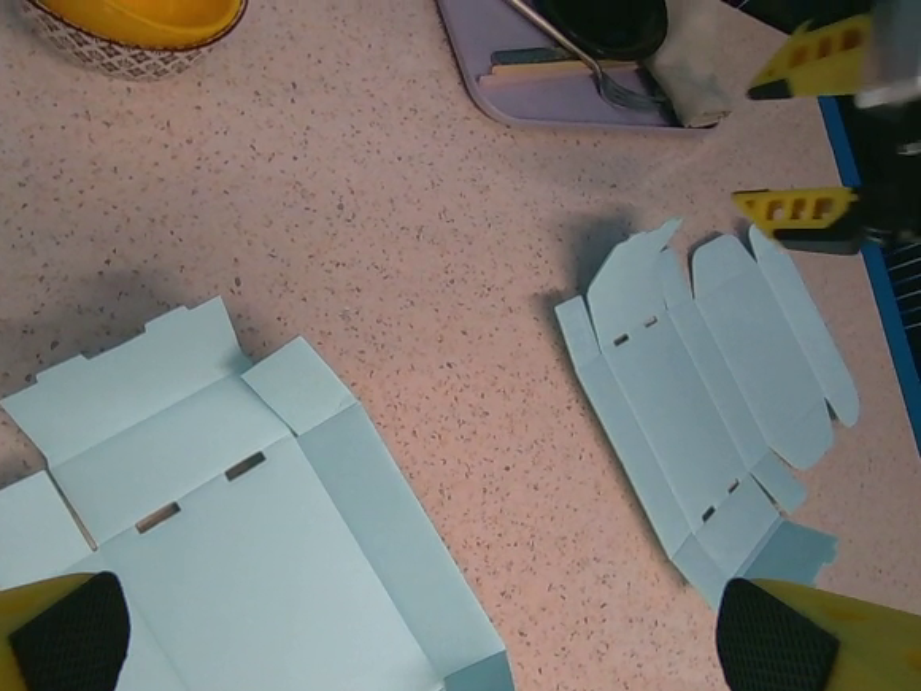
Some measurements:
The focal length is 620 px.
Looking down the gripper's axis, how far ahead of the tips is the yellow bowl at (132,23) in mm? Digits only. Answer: 237
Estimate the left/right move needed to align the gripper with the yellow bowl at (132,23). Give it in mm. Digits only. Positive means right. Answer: -127
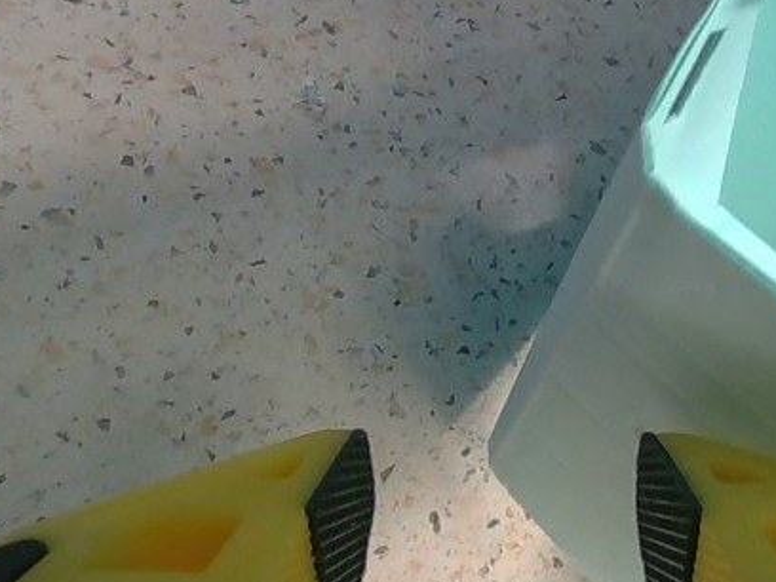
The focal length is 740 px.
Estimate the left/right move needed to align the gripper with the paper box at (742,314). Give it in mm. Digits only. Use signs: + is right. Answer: +25
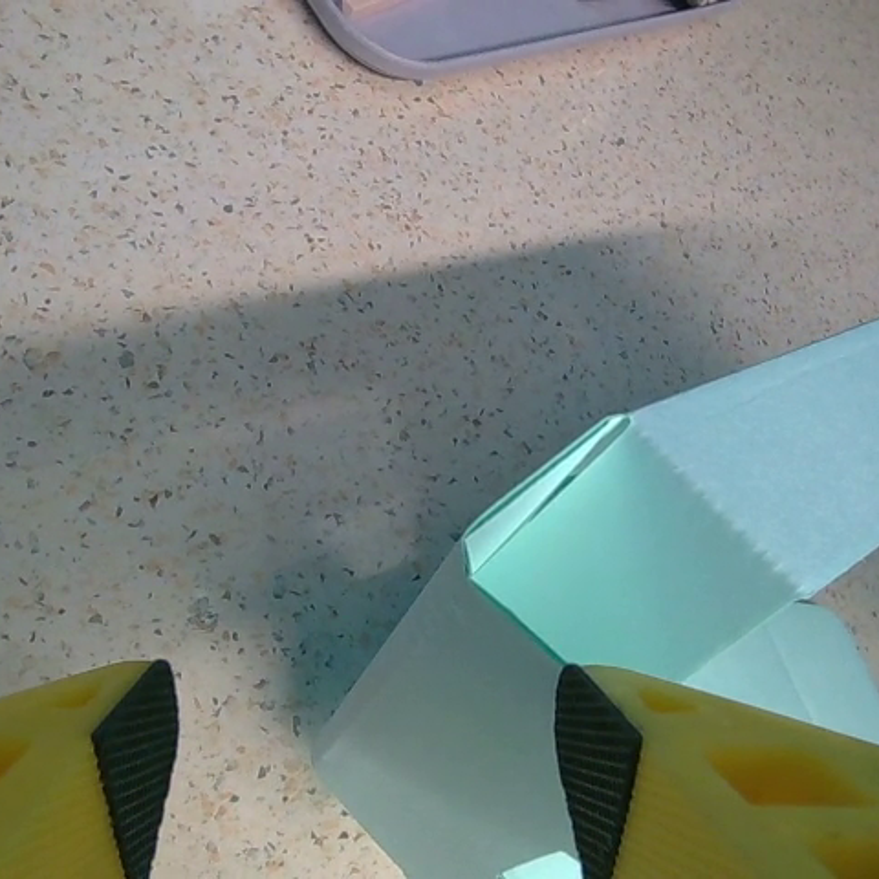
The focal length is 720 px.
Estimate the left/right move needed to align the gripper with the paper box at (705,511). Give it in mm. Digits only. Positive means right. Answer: +55
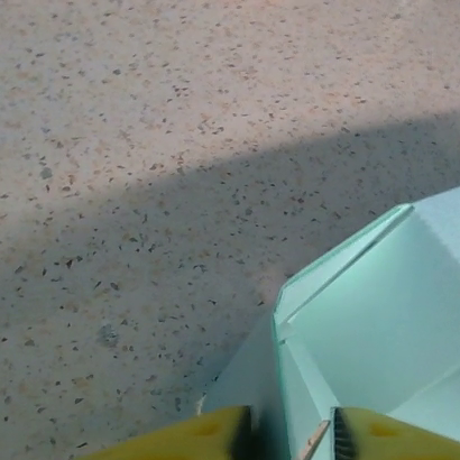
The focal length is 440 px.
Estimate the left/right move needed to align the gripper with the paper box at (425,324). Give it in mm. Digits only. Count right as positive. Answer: +33
